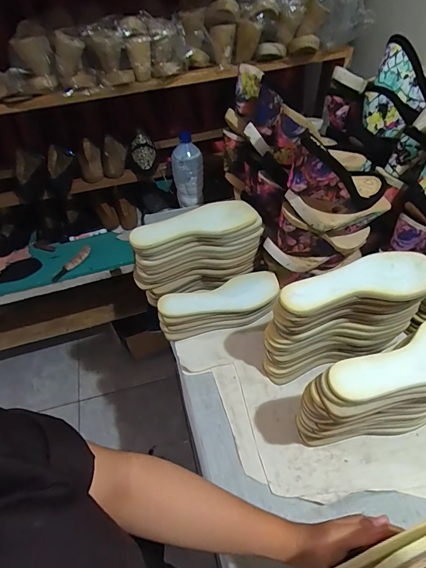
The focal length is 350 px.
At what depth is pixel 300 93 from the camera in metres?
1.114

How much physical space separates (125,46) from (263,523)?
31.89 inches

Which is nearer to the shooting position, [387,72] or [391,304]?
[391,304]

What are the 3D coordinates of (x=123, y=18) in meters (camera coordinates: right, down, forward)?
(-0.169, -0.499, 0.666)

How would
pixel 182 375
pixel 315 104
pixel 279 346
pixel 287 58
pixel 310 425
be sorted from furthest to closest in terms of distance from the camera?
pixel 315 104, pixel 287 58, pixel 182 375, pixel 279 346, pixel 310 425

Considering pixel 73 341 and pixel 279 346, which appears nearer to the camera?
pixel 279 346

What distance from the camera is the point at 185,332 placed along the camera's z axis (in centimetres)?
68.5

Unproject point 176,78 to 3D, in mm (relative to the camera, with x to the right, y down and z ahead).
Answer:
(-84, -465, 800)

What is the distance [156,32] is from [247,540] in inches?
32.81

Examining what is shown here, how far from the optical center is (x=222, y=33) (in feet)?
2.555

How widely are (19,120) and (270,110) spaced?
629 mm

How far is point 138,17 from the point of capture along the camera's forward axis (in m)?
0.682

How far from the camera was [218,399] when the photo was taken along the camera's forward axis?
613mm

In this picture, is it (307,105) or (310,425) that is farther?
(307,105)

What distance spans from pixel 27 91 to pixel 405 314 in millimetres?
819

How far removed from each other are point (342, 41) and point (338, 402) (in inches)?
34.08

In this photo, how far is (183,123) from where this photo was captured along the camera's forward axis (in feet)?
3.383

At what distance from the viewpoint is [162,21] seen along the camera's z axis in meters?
0.705

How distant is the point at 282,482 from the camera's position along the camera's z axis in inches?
20.57

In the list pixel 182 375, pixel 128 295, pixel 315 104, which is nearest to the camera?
pixel 182 375

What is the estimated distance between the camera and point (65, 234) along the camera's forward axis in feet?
3.574

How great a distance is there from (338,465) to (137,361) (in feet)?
3.492

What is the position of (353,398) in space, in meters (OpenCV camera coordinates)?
(0.163, 0.133, 0.409)
